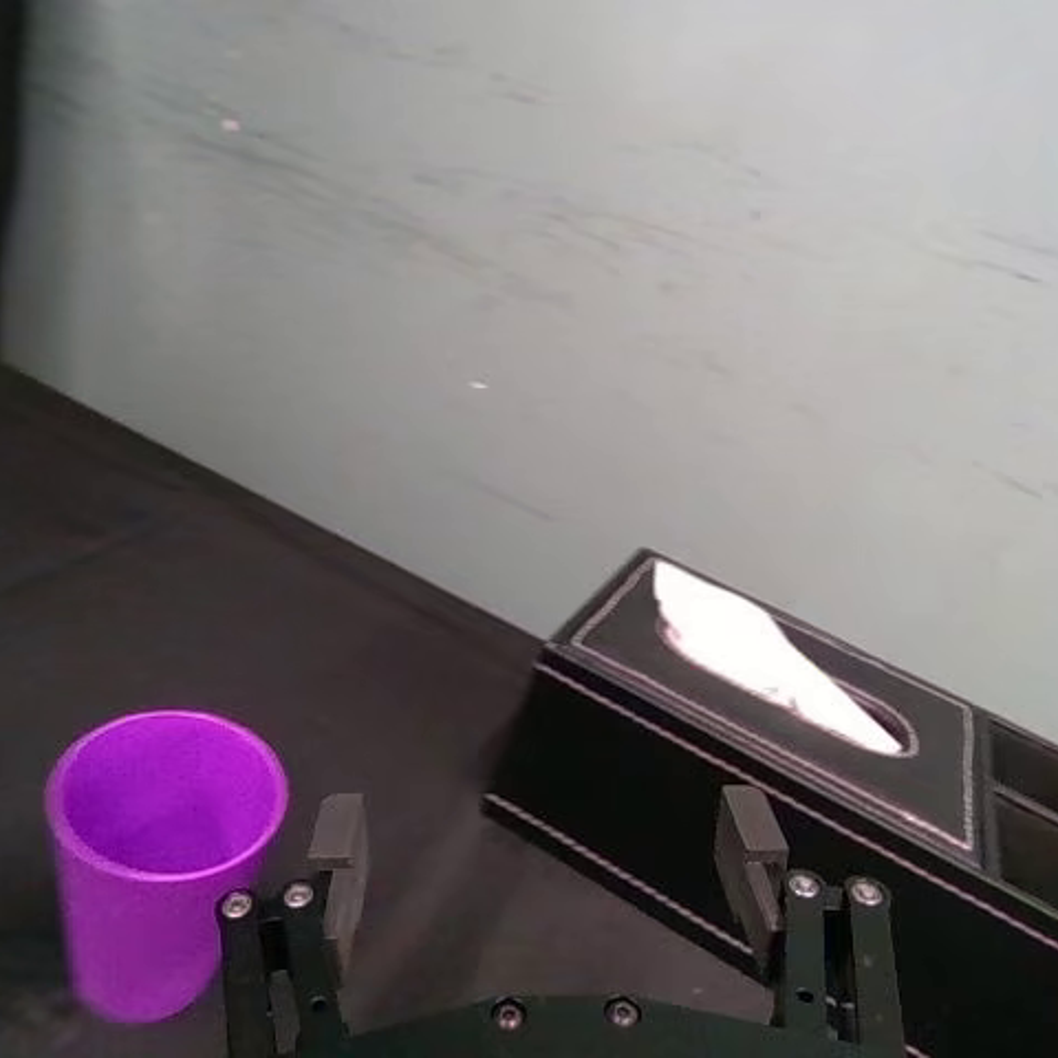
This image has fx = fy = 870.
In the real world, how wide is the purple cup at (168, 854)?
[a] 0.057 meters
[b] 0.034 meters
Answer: a
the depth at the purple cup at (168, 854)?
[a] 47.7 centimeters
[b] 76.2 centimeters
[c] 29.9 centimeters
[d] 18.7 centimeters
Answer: c
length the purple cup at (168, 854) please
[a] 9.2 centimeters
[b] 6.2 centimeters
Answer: a
